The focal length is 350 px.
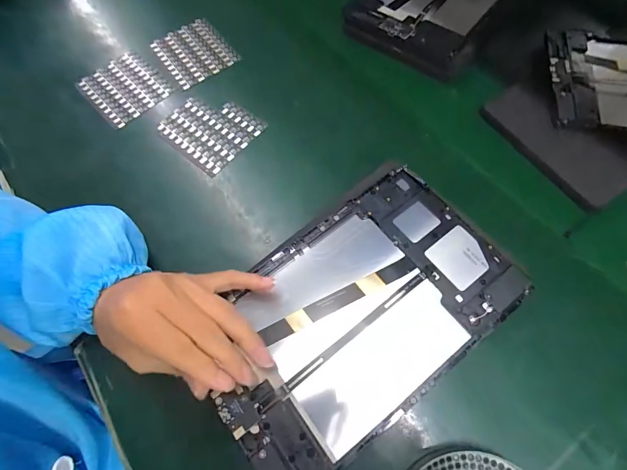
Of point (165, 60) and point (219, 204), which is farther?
point (165, 60)

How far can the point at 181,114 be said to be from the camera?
0.389 metres

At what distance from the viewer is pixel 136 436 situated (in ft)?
0.894

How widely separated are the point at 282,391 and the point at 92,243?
0.185 meters

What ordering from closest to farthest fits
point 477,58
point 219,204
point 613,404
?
point 613,404, point 219,204, point 477,58

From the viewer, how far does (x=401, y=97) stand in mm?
379

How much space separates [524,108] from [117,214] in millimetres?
413

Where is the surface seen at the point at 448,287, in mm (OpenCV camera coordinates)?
(106, 41, 272)

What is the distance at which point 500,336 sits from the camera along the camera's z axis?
27.0cm

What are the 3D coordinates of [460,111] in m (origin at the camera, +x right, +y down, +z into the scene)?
(0.159, -0.134, 0.373)

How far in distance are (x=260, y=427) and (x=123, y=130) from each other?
1.110 feet

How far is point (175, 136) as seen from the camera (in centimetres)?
37.9

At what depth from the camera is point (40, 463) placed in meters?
0.268

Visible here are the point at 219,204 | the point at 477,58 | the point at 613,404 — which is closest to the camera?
the point at 613,404

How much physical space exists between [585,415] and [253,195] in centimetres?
33.1

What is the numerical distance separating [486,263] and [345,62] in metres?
0.277

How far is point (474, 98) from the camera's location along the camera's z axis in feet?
1.231

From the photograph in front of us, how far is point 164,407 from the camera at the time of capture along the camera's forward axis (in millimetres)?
282

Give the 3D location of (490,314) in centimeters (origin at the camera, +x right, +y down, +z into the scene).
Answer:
(13.3, 5.9, 26.0)

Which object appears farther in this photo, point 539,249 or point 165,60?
point 165,60

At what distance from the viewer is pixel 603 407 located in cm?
25.7

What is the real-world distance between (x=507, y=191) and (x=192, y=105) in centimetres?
34.5
